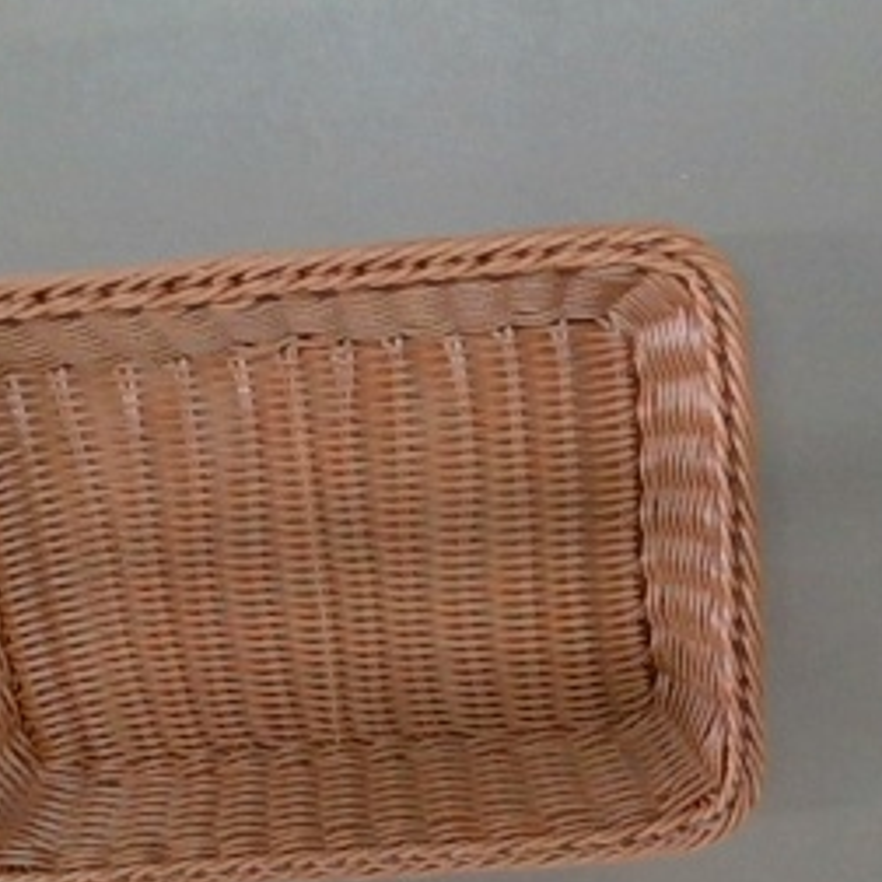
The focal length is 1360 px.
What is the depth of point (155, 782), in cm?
58.1
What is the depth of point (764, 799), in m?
0.59
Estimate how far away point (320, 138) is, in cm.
52.1
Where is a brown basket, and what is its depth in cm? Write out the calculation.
Location: (306, 565)
Edges: (263, 258), (315, 876)
Apparent size = √((315 - 263)² + (876 - 258)²) = 620 px
Real size ≈ 23.5 cm
Distance from the camera = focal length × real size / apparent size = 1360 × 23.5 / 620 = 51.5 cm
